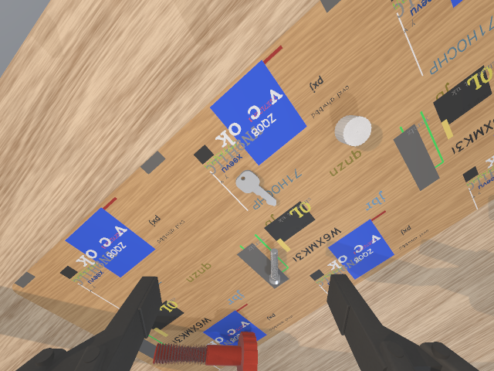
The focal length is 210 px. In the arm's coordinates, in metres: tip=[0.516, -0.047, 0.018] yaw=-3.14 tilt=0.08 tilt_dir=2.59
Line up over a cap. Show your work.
Cap: at (353, 130)
Spot straight below the gripper: (236, 199)
Offset right in the picture ≈ 0.096 m
Offset up in the picture ≈ 0.066 m
Picture right, in the arm's axes = (cos(yaw), sin(yaw)) = (cos(-3.14), sin(-3.14)) = (-1.000, -0.002)
Picture up, in the arm's axes = (-sin(yaw), cos(yaw)) = (0.002, -1.000)
Move = offset right · picture right + offset up · picture up = 0.096 · (-1.000, -0.002) + 0.066 · (0.002, -1.000) = (-0.096, -0.066) m
Goal = tip + move = (0.516, -0.047) + (-0.096, -0.066) = (0.420, -0.113) m
Distance to move = √((-0.096)² + (-0.066)²) = 0.116 m
Already lined up (within 0.02 m)? 0.116 ≥ 0.02, so no
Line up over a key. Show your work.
Key: at (253, 186)
Spot straight below the gripper: (236, 199)
Offset right in the picture ≈ 0.016 m
Offset up in the picture ≈ 0.014 m
Picture right, in the arm's axes = (cos(yaw), sin(yaw)) = (cos(-3.14), sin(-3.14)) = (-1.000, -0.002)
Picture up, in the arm's axes = (-sin(yaw), cos(yaw)) = (0.002, -1.000)
Move = offset right · picture right + offset up · picture up = 0.016 · (-1.000, -0.002) + 0.014 · (0.002, -1.000) = (-0.016, -0.014) m
Goal = tip + move = (0.516, -0.047) + (-0.016, -0.014) = (0.500, -0.061) m
Distance to move = √((-0.016)² + (-0.014)²) = 0.021 m
Already lined up (within 0.02 m)? 0.021 ≥ 0.02, so no
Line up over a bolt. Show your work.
Bolt: at (274, 274)
Spot straight below the gripper: (236, 199)
Offset right in the picture ≈ 0.039 m
Offset up in the picture ≈ -0.088 m
Picture right, in the arm's axes = (cos(yaw), sin(yaw)) = (cos(-3.14), sin(-3.14)) = (-1.000, -0.002)
Picture up, in the arm's axes = (-sin(yaw), cos(yaw)) = (0.002, -1.000)
Move = offset right · picture right + offset up · picture up = 0.039 · (-1.000, -0.002) + (-0.088) · (0.002, -1.000) = (-0.039, 0.088) m
Goal = tip + move = (0.516, -0.047) + (-0.039, 0.088) = (0.477, 0.041) m
Distance to move = √((-0.039)² + 0.088²) = 0.096 m
Already lined up (within 0.02 m)? 0.096 ≥ 0.02, so no
